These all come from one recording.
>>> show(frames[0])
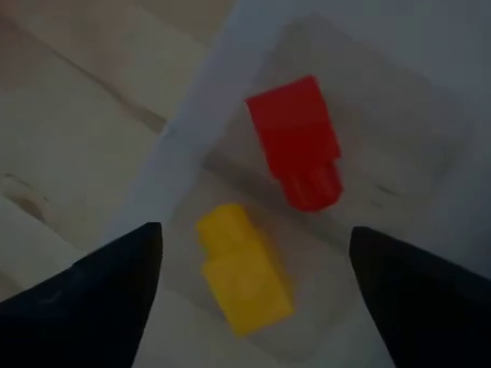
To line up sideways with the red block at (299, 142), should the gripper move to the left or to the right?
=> Right.
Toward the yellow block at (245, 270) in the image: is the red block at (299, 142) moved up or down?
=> Down.
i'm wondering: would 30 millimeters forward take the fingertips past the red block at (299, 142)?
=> No.
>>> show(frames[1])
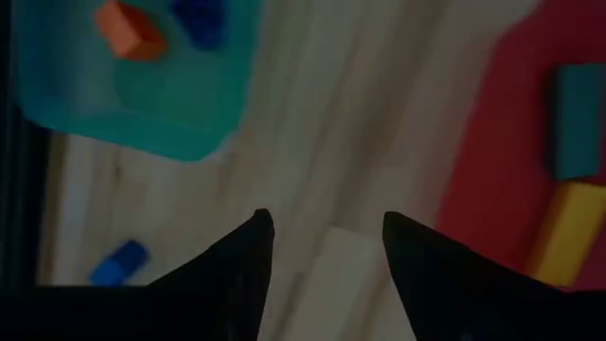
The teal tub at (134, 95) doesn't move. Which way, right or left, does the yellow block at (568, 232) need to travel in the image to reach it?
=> Left.
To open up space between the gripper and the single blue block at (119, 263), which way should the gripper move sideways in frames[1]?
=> Right.
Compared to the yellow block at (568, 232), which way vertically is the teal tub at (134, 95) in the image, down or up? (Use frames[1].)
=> Up.
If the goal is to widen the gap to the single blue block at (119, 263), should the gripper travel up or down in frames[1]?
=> Up.
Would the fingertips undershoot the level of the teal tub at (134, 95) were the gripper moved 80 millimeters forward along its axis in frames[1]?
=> Yes.
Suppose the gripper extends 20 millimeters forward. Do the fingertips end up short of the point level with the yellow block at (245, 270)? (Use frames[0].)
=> Yes.
